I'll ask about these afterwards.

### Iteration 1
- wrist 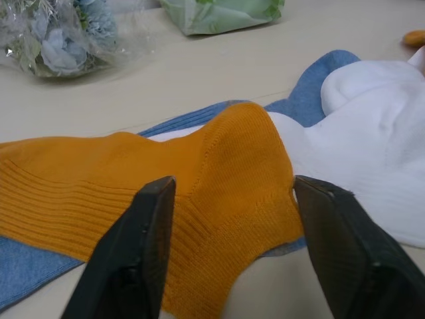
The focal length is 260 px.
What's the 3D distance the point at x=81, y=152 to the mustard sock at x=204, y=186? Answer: I get 0.092 m.
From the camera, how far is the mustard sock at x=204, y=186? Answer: I'd say 0.122 m.
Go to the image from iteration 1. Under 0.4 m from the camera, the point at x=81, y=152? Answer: yes
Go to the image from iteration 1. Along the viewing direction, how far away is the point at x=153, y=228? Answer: It's 0.068 m away.

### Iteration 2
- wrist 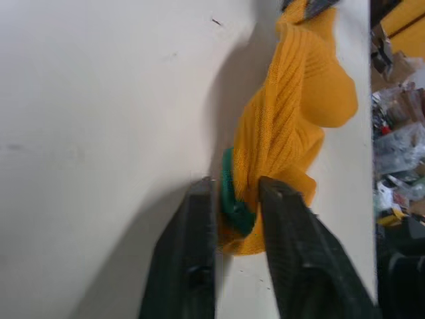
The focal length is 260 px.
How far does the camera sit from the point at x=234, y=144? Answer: Approximately 0.102 m.
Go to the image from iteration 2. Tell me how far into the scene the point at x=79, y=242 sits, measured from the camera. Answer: About 0.077 m.
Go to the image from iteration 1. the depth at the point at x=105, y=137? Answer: The camera is 0.167 m from the point at x=105, y=137.
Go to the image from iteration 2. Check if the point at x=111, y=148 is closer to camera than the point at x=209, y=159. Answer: yes
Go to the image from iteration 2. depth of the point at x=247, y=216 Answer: Somewhere near 0.094 m.
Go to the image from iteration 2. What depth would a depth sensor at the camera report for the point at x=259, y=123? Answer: It's 0.100 m away.
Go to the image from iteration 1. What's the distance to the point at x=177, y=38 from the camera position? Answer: Depth: 0.358 m.
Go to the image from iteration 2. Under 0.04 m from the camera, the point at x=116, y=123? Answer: no
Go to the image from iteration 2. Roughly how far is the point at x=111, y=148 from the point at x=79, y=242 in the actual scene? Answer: Straight line: 0.032 m.
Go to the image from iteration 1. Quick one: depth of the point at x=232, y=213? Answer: About 0.115 m.
